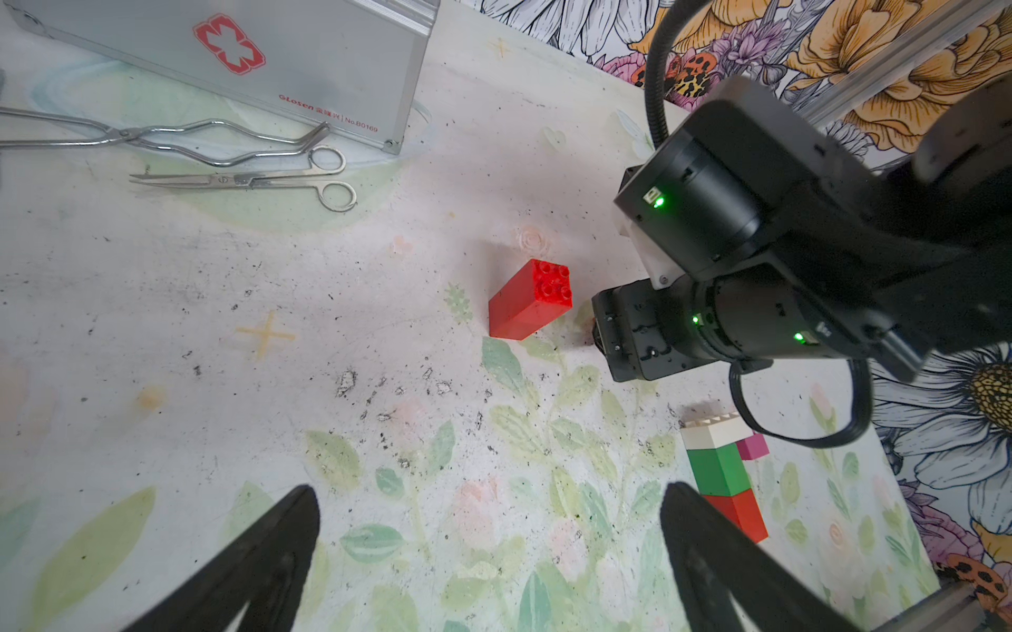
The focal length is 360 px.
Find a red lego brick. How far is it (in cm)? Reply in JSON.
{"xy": [532, 299], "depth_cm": 24.6}
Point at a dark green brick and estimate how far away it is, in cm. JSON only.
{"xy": [718, 468], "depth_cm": 32.6}
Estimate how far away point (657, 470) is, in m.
0.33
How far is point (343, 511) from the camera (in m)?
0.22
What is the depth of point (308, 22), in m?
0.23
